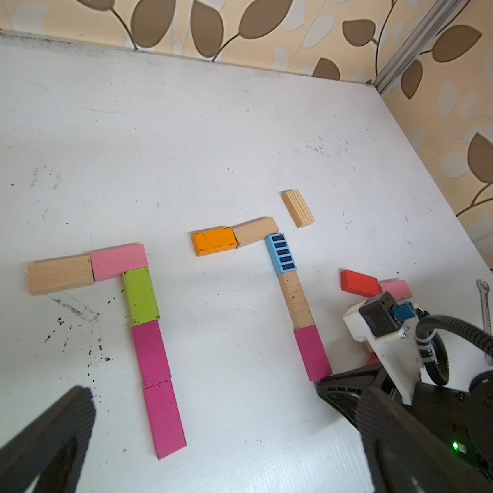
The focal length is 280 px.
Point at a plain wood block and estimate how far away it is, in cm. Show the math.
Location: (57, 274)
Edge pixels: (56, 258), (62, 290)
Size in pixels = sqrt((62 - 56)**2 + (290 - 258)**2) = 33 px
Actual size ~ 3.3 cm
Depth = focal length * actual size / size in pixels = 280 * 3.3 / 33 = 28.0 cm
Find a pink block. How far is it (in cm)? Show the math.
Location: (159, 394)
Edge pixels: (150, 423), (179, 416)
Size in pixels = sqrt((179 - 150)**2 + (423 - 416)**2) = 30 px
Actual size ~ 2.8 cm
Depth = focal length * actual size / size in pixels = 280 * 2.8 / 30 = 26.1 cm
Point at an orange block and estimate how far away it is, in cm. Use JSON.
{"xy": [210, 242], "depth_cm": 37.1}
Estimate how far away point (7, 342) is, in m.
0.266
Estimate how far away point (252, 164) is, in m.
0.479
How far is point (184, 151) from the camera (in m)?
0.440
